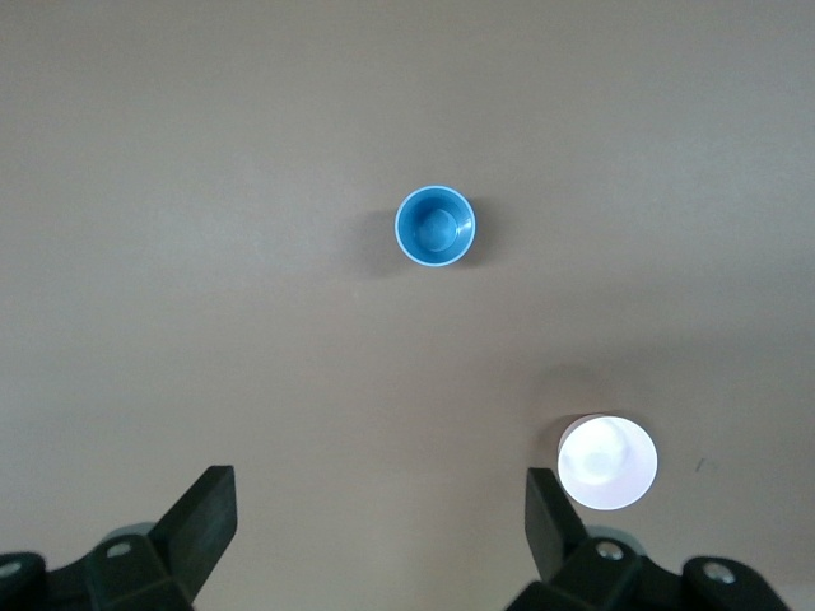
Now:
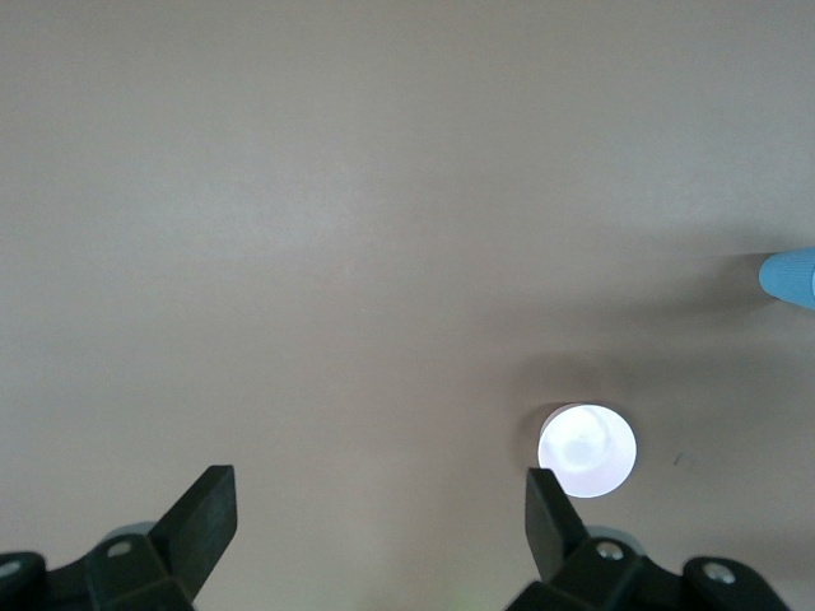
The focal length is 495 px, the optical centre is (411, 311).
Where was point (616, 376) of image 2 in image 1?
[633, 385]
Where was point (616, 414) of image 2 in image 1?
[635, 424]
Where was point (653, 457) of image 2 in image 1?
[675, 465]
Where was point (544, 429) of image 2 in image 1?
[563, 442]
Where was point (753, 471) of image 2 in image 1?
[776, 474]
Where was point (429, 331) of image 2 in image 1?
[442, 350]
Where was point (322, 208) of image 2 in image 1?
[328, 232]
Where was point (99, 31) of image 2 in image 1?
[96, 68]
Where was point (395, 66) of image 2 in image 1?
[393, 87]
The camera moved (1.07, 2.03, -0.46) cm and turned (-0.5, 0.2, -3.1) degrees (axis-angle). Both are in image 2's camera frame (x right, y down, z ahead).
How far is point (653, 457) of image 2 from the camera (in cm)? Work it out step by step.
In image 1: (675, 465)
Lens distortion: small
Corrected for the turn = (675, 465) rotated by (0.5, -0.2, 3.1) degrees = (664, 474)
Parallax in y = 474 - 457 = 17 px
Pixels from centre = 474 - 311 = 163 px
Depth = (focal length × move down - pixels from centre × move ahead) / parallax = (495 × 2.03 - 163 × (-0.46)) / 17 = (1004.85 - (-74.98)) / 17 = 1079.83 / 17 = 63.5 cm
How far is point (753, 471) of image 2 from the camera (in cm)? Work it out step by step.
In image 1: (776, 474)
Lens distortion: small
Corrected for the turn = (776, 474) rotated by (0.5, -0.2, 3.1) degrees = (763, 488)
Parallax in y = 488 - 471 = 17 px
Pixels from centre = 488 - 311 = 177 px
Depth = (focal length × move down - pixels from centre × move ahead) / parallax = (495 × 2.03 - 177 × (-0.46)) / 17 = (1004.85 - (-81.42)) / 17 = 1086.27 / 17 = 63.9 cm
